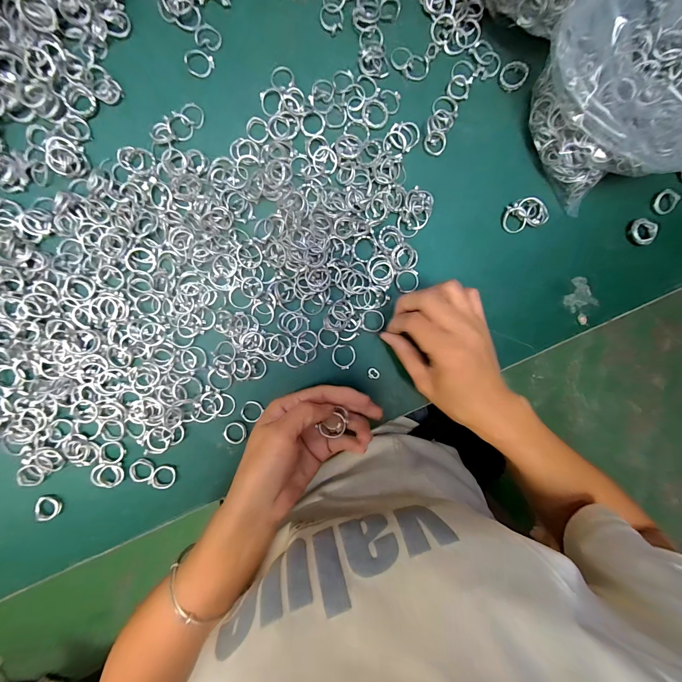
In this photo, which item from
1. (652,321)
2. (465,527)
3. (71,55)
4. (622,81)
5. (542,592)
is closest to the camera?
(542,592)

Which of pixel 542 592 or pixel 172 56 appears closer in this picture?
pixel 542 592

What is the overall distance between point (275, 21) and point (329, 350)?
29.7 centimetres

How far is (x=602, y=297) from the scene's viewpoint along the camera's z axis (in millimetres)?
305

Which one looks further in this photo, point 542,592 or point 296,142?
point 296,142

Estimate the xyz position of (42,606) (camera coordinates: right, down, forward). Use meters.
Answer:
(-1.011, 0.898, 1.058)

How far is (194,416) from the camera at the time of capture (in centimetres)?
28.2

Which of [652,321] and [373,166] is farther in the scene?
[652,321]

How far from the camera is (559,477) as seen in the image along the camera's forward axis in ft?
0.87

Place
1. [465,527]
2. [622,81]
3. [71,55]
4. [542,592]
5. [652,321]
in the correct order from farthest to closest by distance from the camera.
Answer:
1. [652,321]
2. [71,55]
3. [622,81]
4. [465,527]
5. [542,592]

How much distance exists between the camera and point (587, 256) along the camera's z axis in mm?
304

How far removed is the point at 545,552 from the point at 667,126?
0.33m

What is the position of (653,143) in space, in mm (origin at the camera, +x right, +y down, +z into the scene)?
(257, -163, 258)

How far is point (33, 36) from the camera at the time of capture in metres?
0.25

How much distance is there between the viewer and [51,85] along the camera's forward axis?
0.856ft

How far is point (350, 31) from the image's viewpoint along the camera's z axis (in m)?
0.28

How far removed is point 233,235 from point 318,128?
122 mm

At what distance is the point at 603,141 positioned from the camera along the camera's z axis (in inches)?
10.24

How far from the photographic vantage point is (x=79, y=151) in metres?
0.27

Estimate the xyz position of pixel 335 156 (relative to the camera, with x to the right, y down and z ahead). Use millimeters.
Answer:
(-5, -165, 280)

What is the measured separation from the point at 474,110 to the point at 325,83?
0.455ft

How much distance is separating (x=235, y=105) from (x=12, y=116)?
18.5 cm

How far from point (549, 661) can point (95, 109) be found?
47.9 cm
